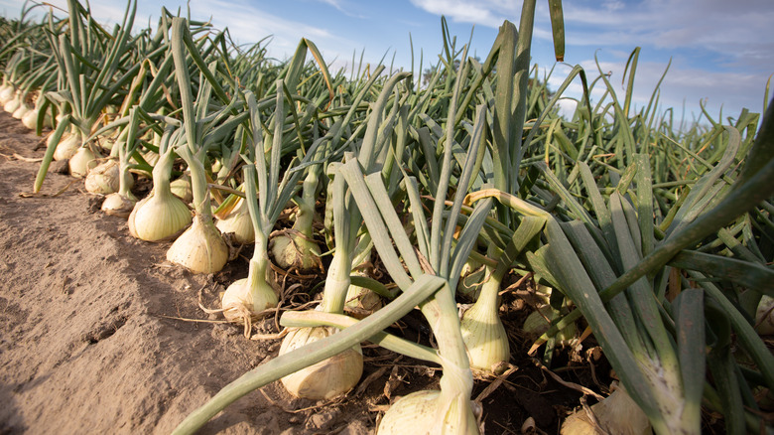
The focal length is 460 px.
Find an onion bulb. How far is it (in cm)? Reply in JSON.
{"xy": [486, 331], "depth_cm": 53.9}
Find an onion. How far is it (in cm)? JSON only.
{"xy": [322, 370], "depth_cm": 50.2}
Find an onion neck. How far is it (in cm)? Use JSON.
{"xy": [199, 189], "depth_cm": 72.9}
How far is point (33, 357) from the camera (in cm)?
53.8
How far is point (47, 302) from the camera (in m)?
0.632
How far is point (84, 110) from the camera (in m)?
1.042
